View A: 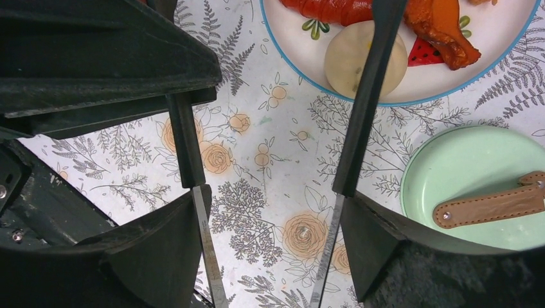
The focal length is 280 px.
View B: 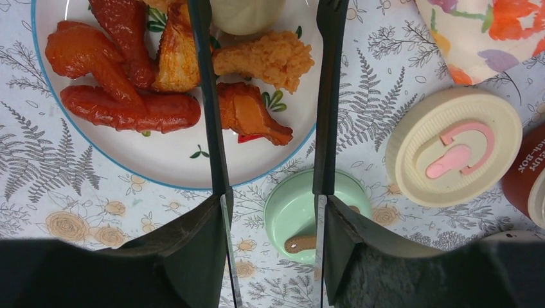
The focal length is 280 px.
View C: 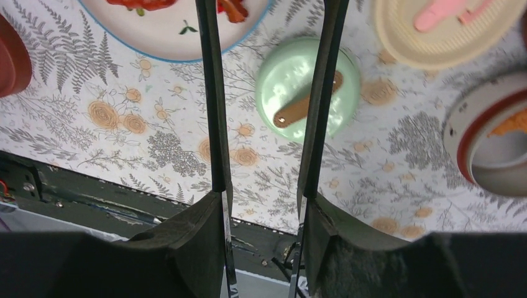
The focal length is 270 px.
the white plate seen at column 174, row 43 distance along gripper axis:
6.8 inches.
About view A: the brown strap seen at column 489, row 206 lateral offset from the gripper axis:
5.8 inches to the right.
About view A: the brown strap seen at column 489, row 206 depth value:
7.4 inches.
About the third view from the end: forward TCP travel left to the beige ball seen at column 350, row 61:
3.6 inches.
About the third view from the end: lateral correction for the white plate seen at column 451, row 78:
Right.
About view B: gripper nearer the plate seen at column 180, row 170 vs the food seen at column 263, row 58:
The food.
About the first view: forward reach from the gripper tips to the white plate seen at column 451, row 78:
3.8 inches.
